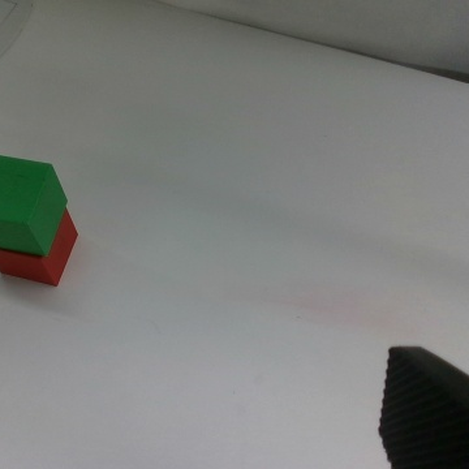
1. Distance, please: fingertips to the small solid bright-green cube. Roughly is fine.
304 mm.
